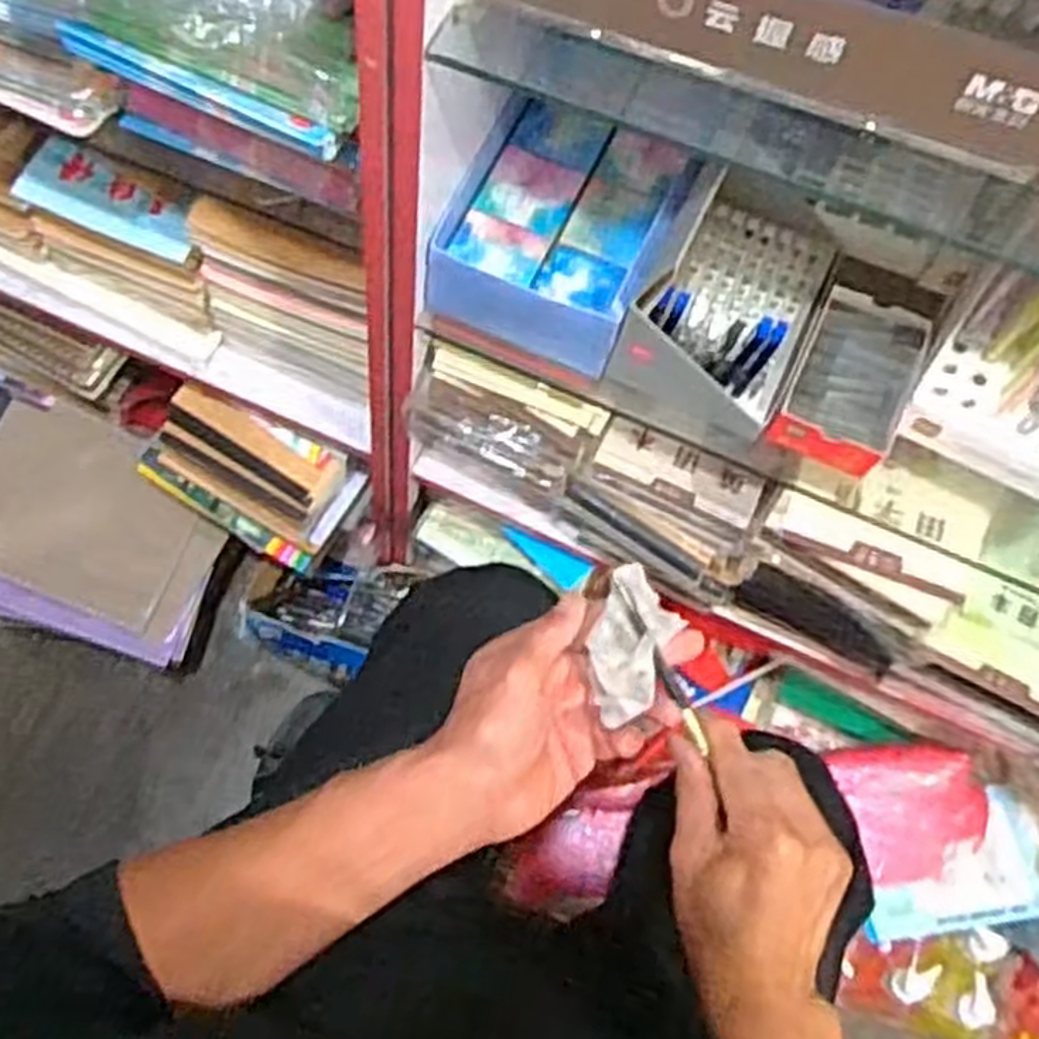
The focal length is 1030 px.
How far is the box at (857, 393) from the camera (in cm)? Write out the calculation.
Endpoints: (896, 306), (823, 469)
True size ≈ 12.0 cm
Size in pixels = √((896 - 823)² + (469 - 306)²) = 179 px
Depth = focal length × true size / size in pixels = 1030 × 12.0 / 179 = 69.1 cm
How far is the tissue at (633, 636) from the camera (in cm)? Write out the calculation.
Endpoints: (642, 566), (603, 727)
True size ≈ 9.4 cm
Size in pixels = √((642 - 603)² + (727 - 566)²) = 166 px
Depth = focal length × true size / size in pixels = 1030 × 9.4 / 166 = 58.3 cm
